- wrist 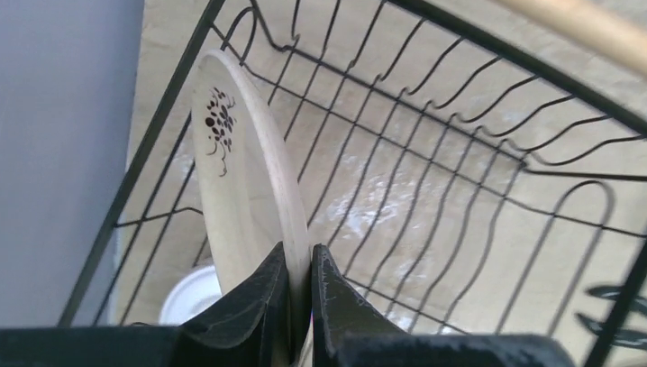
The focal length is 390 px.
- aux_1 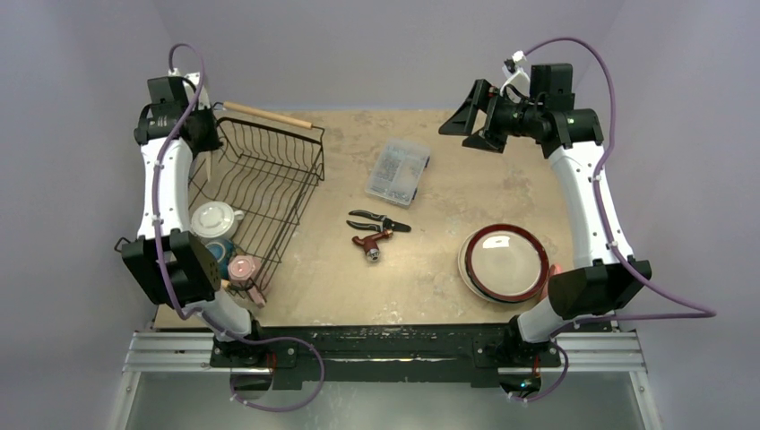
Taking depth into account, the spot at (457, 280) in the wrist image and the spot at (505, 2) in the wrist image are 11.1 inches apart.
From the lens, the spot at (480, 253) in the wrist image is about 15.4 inches away.
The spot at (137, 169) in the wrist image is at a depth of 14.5 inches.
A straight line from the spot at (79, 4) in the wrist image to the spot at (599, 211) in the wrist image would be 20.2 inches long.
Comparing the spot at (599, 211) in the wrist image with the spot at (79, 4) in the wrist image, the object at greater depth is the spot at (599, 211) in the wrist image.
